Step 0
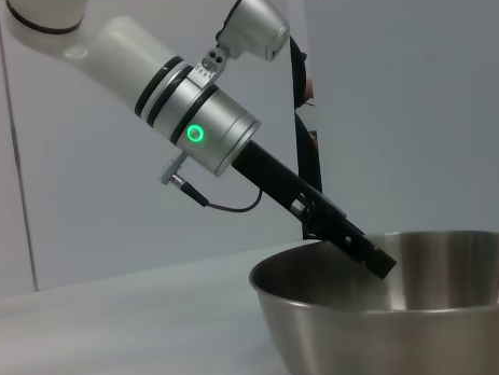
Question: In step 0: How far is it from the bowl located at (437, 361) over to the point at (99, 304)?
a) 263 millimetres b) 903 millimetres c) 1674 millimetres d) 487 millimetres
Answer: d)

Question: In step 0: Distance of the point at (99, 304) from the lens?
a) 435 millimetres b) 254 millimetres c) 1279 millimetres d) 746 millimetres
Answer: d)

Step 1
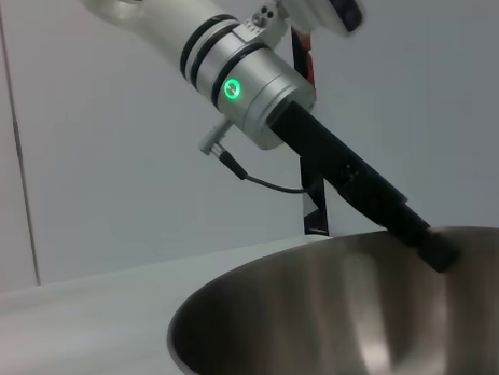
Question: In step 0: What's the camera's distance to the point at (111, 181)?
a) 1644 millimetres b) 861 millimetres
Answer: b)

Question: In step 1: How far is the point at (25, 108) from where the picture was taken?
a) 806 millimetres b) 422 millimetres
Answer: a)

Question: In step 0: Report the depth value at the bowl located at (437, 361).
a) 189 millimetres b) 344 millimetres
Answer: b)

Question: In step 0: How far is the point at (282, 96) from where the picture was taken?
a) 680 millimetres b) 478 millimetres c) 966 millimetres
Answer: c)

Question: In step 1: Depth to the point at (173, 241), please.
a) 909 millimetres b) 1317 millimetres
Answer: a)

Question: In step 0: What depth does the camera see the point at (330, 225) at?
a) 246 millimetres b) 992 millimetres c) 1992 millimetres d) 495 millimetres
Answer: d)

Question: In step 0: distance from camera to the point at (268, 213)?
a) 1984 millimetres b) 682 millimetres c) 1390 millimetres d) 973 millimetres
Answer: d)

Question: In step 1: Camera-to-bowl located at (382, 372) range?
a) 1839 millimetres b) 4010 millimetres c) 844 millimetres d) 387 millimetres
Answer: d)

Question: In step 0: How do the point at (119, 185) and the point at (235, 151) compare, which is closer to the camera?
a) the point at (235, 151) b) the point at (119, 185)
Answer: a)

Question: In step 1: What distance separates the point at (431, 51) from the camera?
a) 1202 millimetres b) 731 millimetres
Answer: b)

